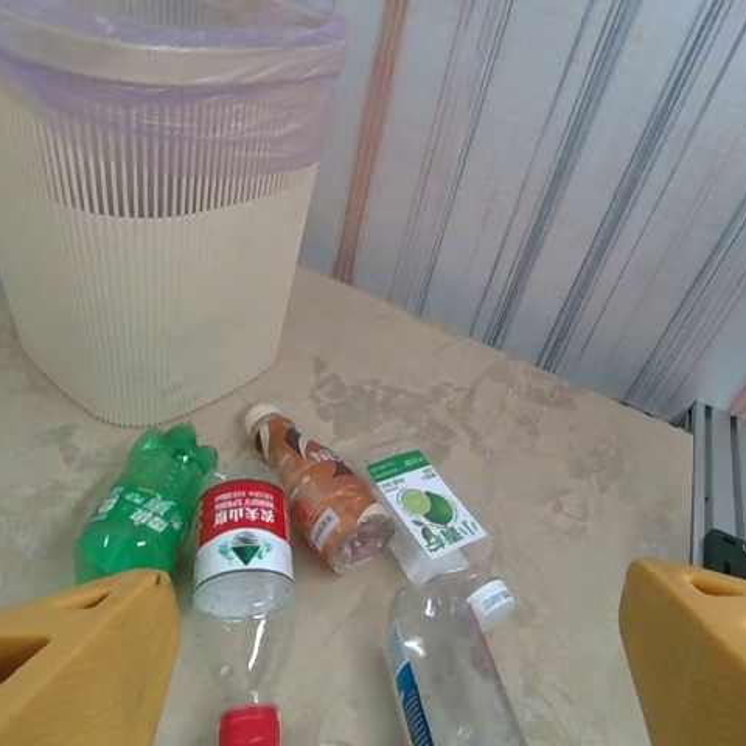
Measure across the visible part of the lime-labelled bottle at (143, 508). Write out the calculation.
Actual span ≈ 5.5 cm
Edge pixels: (109, 491), (187, 530)
Apparent span = √((187 - 109)² + (530 - 491)²) = 87 px
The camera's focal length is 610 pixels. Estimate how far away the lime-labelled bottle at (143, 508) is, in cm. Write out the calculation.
Distance from the camera = focal length · actual span / apparent span = 610 · 5.5 / 87 = 38.6 cm
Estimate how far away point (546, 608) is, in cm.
45.4
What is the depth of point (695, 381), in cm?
71.0
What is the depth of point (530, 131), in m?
0.648
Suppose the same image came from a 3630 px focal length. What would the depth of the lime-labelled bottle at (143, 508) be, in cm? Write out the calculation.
Distance from the camera = focal length · actual span / apparent span = 3630 · 5.5 / 87 = 229.5 cm
